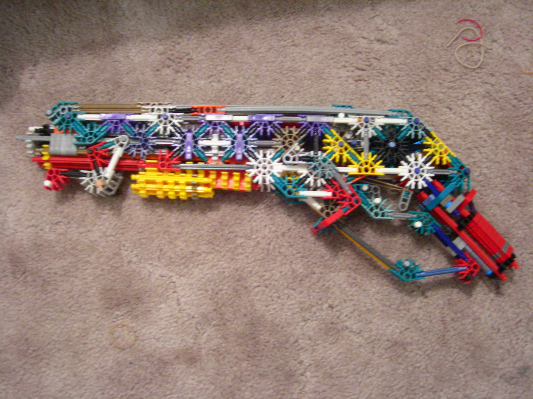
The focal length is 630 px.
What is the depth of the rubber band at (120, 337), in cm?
69.7
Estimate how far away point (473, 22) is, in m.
0.745
